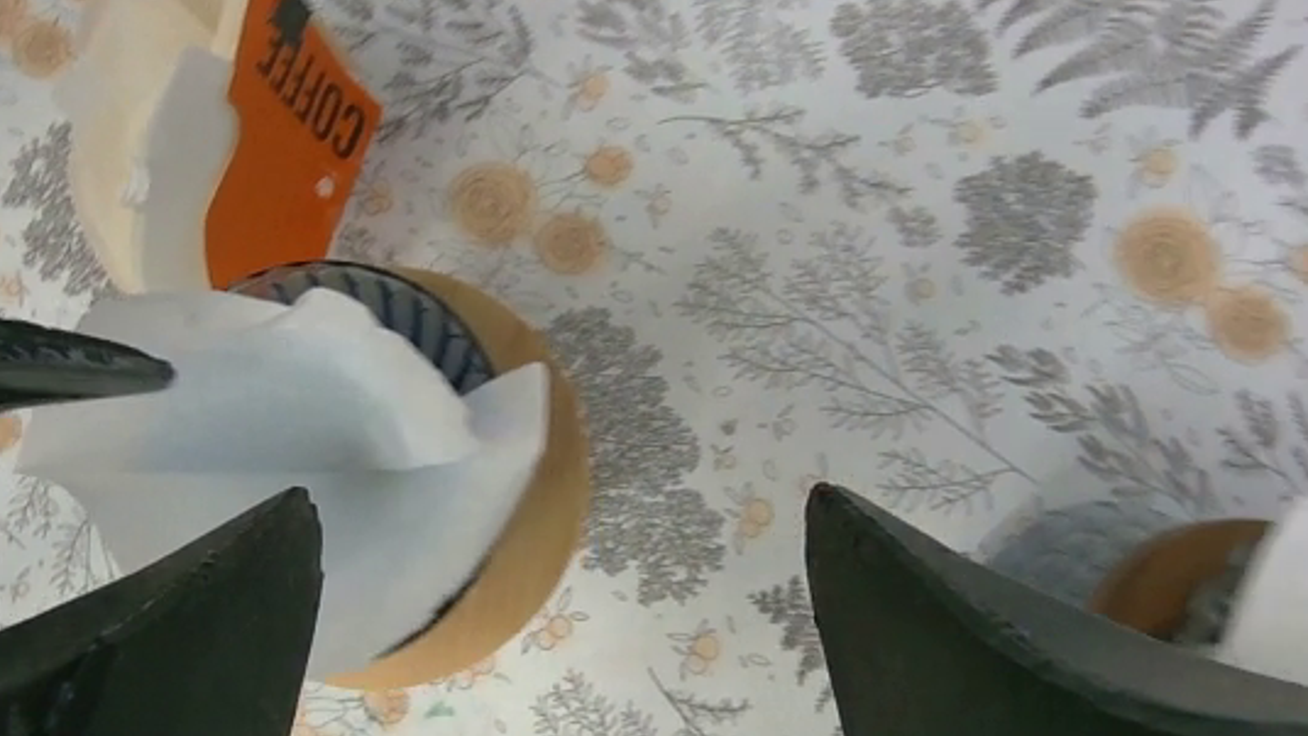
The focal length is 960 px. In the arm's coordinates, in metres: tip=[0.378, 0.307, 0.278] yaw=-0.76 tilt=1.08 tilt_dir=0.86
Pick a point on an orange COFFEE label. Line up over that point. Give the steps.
Orange COFFEE label: at (306, 116)
Spot straight below the gripper: (628, 560)
Gap right in the image: about -0.125 m
Gap up in the image: about 0.178 m
Image right, in the arm's axes = (cos(yaw), sin(yaw)) = (cos(-0.76), sin(-0.76)) = (0.725, -0.689)
Image up, in the arm's axes = (-sin(yaw), cos(yaw)) = (0.689, 0.725)
Move = gap right * image right + gap up * image up = -0.125 * (0.725, -0.689) + 0.178 * (0.689, 0.725) = (0.032, 0.215) m
Target = tip + move = (0.378, 0.307) + (0.032, 0.215) = (0.410, 0.522) m
Distance to move = sqrt(0.032^2 + 0.215^2) = 0.217 m
Lined up before moving (within 0.02 m)? 0.217 >= 0.02, so no
